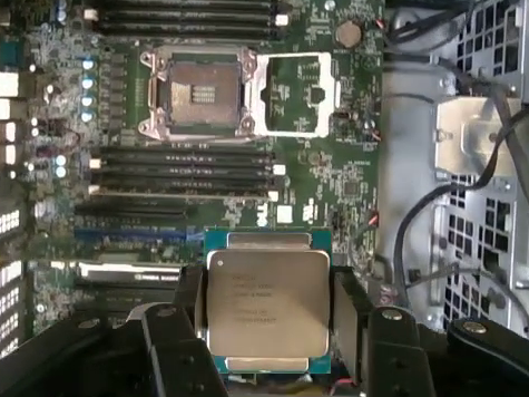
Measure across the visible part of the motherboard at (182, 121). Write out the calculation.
Real size ≈ 28.6 cm
Edges: (19, 117), (375, 126)
Size in the image = √((375 - 19)² + (126 - 117)²) = 356 px
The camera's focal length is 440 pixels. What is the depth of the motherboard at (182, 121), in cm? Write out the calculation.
Depth = focal length · real size / size in the image = 440 · 28.6 / 356 = 35.3 cm
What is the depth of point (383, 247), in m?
0.375
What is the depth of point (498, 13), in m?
0.305
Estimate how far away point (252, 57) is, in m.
0.351
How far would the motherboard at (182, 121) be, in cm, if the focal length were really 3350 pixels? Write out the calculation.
Depth = focal length · real size / size in the image = 3350 · 28.6 / 356 = 269.1 cm
